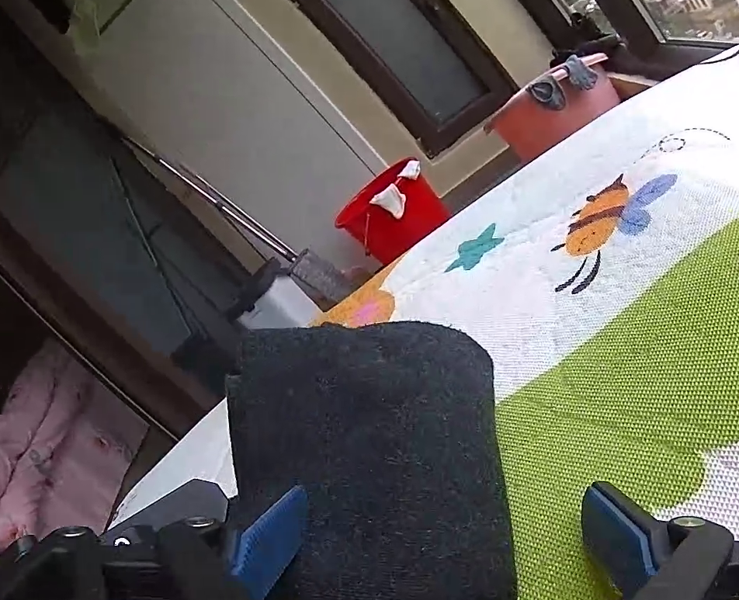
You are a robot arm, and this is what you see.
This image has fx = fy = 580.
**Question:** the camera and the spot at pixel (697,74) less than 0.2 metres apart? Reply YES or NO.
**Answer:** NO

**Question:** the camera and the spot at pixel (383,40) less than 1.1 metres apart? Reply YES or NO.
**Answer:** NO

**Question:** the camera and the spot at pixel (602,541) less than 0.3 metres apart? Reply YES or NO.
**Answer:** YES

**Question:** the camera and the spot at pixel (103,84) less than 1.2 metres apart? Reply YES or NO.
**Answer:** NO

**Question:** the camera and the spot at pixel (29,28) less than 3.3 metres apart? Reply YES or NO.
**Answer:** YES

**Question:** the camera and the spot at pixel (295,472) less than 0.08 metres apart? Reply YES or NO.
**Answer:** NO

